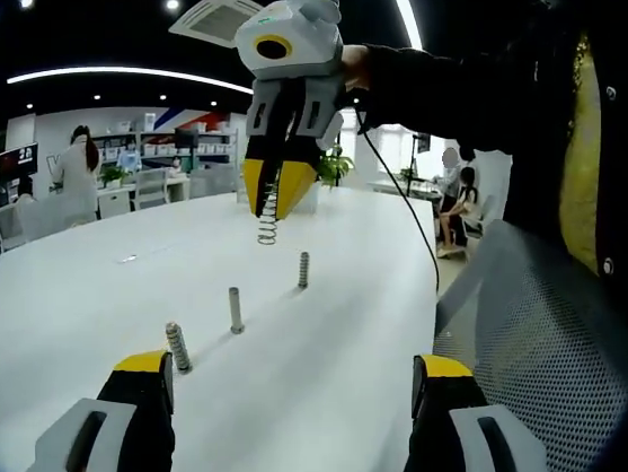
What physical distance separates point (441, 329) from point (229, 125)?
701.6 cm

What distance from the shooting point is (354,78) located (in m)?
0.214

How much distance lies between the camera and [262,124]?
0.187 metres

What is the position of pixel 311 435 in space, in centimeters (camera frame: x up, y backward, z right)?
(-15.8, -14.2, 0.2)

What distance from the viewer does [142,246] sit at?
0.490m

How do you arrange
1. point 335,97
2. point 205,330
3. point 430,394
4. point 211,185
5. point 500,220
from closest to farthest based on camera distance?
point 430,394 → point 335,97 → point 205,330 → point 500,220 → point 211,185

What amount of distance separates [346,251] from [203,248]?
33.3cm

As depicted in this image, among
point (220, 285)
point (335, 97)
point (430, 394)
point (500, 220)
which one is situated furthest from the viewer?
point (220, 285)

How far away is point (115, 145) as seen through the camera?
347.6 cm

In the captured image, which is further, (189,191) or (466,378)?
(189,191)

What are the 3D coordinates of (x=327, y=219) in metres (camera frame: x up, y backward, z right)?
(0.059, -0.865, 0.049)

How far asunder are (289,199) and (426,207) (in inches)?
59.14

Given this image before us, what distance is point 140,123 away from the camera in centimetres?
392.1

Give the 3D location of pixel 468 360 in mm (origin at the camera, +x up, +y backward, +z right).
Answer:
(-136, -200, 178)

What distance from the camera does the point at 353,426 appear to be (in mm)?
151

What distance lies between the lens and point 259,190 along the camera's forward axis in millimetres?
188

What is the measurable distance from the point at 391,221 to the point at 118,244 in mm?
944

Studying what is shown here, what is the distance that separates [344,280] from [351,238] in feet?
0.847

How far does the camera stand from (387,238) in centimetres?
68.1

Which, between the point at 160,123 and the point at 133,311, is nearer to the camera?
the point at 133,311

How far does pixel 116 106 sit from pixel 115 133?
0.673m

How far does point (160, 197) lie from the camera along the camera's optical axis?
264.8 cm

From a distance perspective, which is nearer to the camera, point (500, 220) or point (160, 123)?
point (500, 220)
